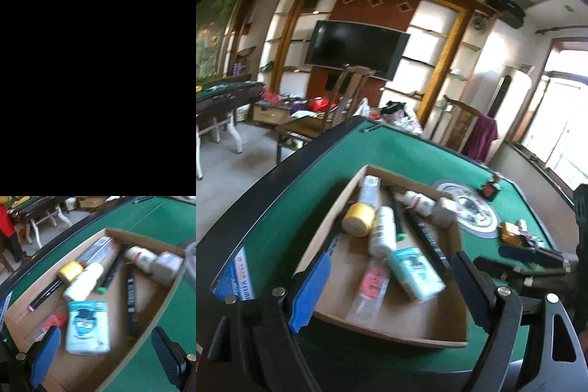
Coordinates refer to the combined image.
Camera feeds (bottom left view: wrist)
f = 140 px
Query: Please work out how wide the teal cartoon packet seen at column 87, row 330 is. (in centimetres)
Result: Something like 5.4 cm.
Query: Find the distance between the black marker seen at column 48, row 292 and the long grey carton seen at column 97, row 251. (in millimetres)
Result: approx 124 mm
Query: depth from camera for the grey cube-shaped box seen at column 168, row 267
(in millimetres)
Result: Approximately 198 mm.
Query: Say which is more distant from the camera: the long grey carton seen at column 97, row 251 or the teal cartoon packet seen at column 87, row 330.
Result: The long grey carton is deeper.
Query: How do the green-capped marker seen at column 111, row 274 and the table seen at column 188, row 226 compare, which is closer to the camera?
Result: It looks like the green-capped marker is nearer.
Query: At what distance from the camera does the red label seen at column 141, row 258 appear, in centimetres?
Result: Depth: 24.1 cm.
